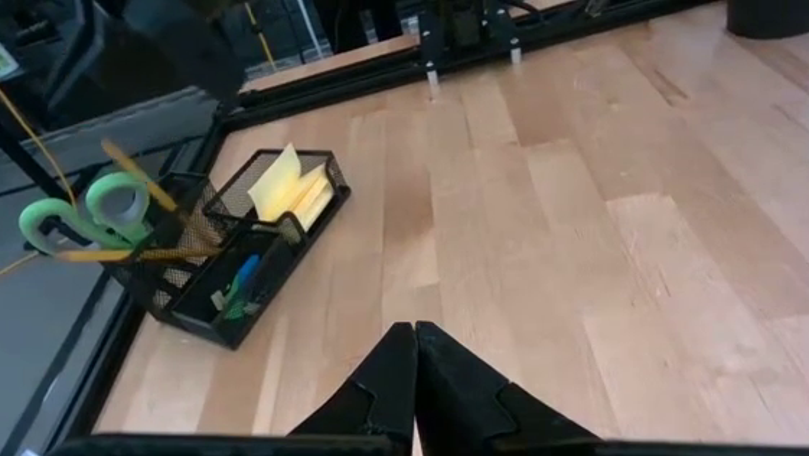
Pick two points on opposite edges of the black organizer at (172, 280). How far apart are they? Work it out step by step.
True size ≈ 13.5 cm
Edges: (166, 179), (292, 271)
Size in pixels = √((292 − 166)² + (271 − 179)²) = 156 px
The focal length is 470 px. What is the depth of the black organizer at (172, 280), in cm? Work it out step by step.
Depth = focal length × true size / size in pixels = 470 × 13.5 / 156 = 40.7 cm
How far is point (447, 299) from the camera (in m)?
0.360
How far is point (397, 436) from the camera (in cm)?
5.7
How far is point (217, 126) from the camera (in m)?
0.675
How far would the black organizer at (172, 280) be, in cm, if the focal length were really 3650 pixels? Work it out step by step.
Depth = focal length × true size / size in pixels = 3650 × 13.5 / 156 = 315.9 cm
